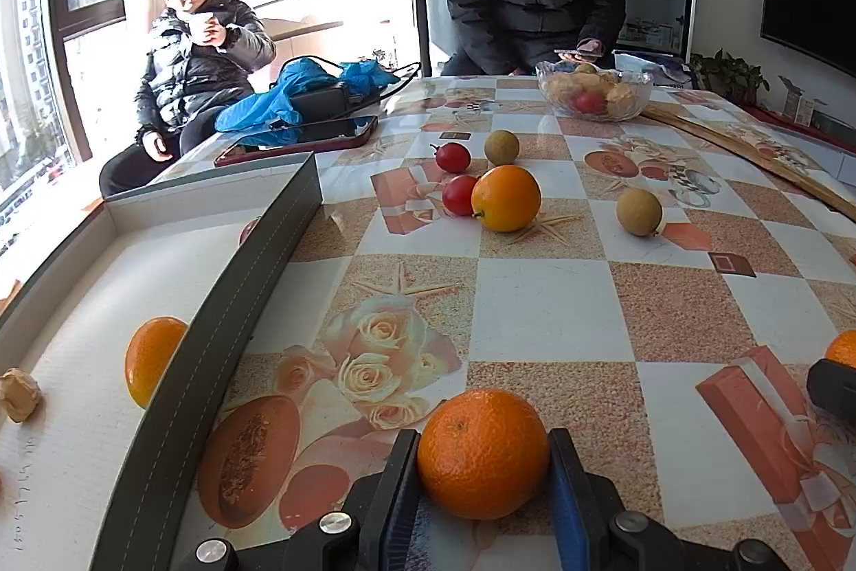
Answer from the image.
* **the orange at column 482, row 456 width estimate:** 3 centimeters.
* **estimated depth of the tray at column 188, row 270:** 20 centimeters.
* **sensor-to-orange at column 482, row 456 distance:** 10 centimeters.
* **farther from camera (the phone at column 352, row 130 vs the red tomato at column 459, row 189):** The phone.
